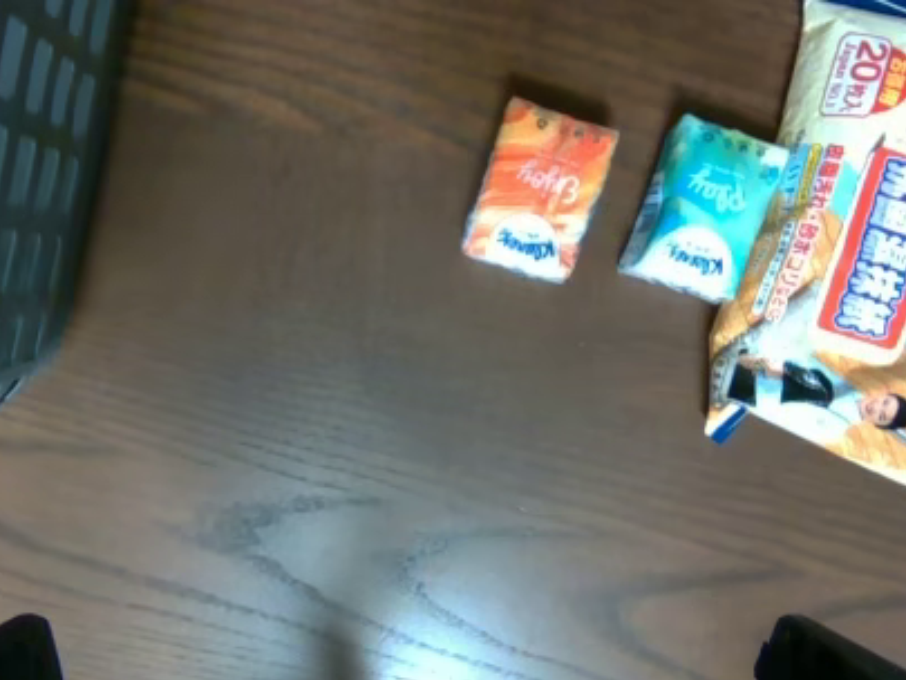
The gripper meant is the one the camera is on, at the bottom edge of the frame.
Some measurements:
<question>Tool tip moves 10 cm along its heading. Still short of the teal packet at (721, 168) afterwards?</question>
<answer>Yes</answer>
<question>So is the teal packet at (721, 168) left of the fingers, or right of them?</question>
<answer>right</answer>
